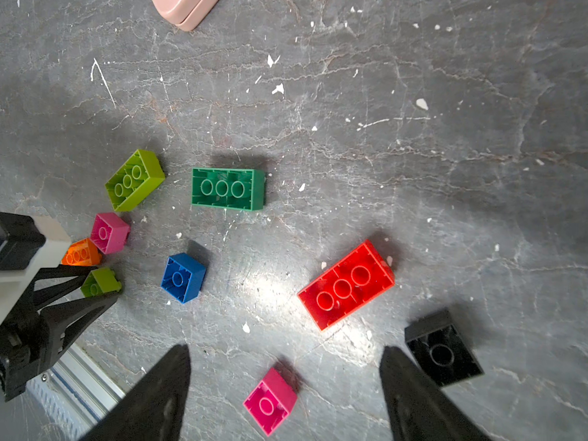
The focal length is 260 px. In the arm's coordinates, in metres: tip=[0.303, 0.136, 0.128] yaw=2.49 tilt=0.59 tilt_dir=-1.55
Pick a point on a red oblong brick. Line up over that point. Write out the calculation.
Red oblong brick: at (345, 285)
Going straight down, the gripper lands at: (346, 281)
Offset right in the picture ~ 0.000 m
Offset up in the picture ~ -0.004 m
Picture right, in the arm's axes = (cos(yaw), sin(yaw)) = (cos(2.49), sin(2.49)) = (-0.795, 0.606)
Picture up, in the arm's axes = (-sin(yaw), cos(yaw)) = (-0.606, -0.795)
Move = offset right * picture right + offset up * picture up = 0.000 * (-0.795, 0.606) + (-0.004) * (-0.606, -0.795) = (0.002, 0.003) m
Target = tip + move = (0.303, 0.136) + (0.002, 0.003) = (0.305, 0.139) m
Distance to move = sqrt(0.002**2 + 0.003**2) = 0.004 m
Already lined up (within 0.02 m)? 0.004 < 0.02, so yes
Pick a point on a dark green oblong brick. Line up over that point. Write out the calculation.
Dark green oblong brick: at (228, 187)
Going straight down, the gripper lands at: (346, 281)
Offset right in the picture ~ -0.099 m
Offset up in the picture ~ 0.065 m
Picture right, in the arm's axes = (cos(yaw), sin(yaw)) = (cos(2.49), sin(2.49)) = (-0.795, 0.606)
Picture up, in the arm's axes = (-sin(yaw), cos(yaw)) = (-0.606, -0.795)
Move = offset right * picture right + offset up * picture up = -0.099 * (-0.795, 0.606) + 0.065 * (-0.606, -0.795) = (0.039, -0.112) m
Target = tip + move = (0.303, 0.136) + (0.039, -0.112) = (0.342, 0.024) m
Distance to move = sqrt(0.039**2 + (-0.112)**2) = 0.119 m
Already lined up (within 0.02 m)? 0.119 >= 0.02, so no
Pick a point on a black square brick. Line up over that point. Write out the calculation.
Black square brick: at (444, 354)
Going straight down, the gripper lands at: (346, 281)
Offset right in the picture ~ 0.064 m
Offset up in the picture ~ -0.037 m
Picture right, in the arm's axes = (cos(yaw), sin(yaw)) = (cos(2.49), sin(2.49)) = (-0.795, 0.606)
Picture up, in the arm's axes = (-sin(yaw), cos(yaw)) = (-0.606, -0.795)
Move = offset right * picture right + offset up * picture up = 0.064 * (-0.795, 0.606) + (-0.037) * (-0.606, -0.795) = (-0.028, 0.068) m
Target = tip + move = (0.303, 0.136) + (-0.028, 0.068) = (0.275, 0.204) m
Distance to move = sqrt((-0.028)**2 + 0.068**2) = 0.074 m
Already lined up (within 0.02 m)? 0.074 >= 0.02, so no
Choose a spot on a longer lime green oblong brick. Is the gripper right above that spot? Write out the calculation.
Longer lime green oblong brick: at (134, 179)
Going straight down, the gripper lands at: (346, 281)
Offset right in the picture ~ -0.214 m
Offset up in the picture ~ 0.074 m
Picture right, in the arm's axes = (cos(yaw), sin(yaw)) = (cos(2.49), sin(2.49)) = (-0.795, 0.606)
Picture up, in the arm's axes = (-sin(yaw), cos(yaw)) = (-0.606, -0.795)
Move = offset right * picture right + offset up * picture up = -0.214 * (-0.795, 0.606) + 0.074 * (-0.606, -0.795) = (0.125, -0.189) m
Target = tip + move = (0.303, 0.136) + (0.125, -0.189) = (0.428, -0.053) m
Distance to move = sqrt(0.125**2 + (-0.189)**2) = 0.227 m
Lined up (within 0.02 m)? 0.227 >= 0.02, so no
